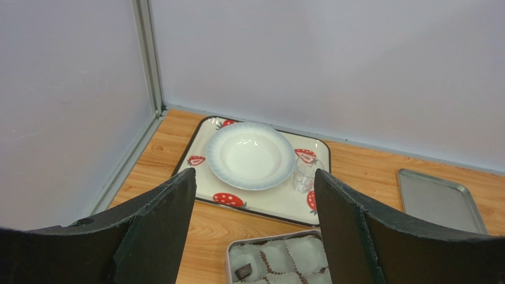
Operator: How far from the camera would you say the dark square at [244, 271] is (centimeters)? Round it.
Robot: 43 centimetres or so.
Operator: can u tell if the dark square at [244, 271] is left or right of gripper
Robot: Left, judging by the image.
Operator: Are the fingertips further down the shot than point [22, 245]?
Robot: No.
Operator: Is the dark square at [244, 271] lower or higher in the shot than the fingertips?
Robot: In the shot, the dark square at [244, 271] appears lower than the fingertips.
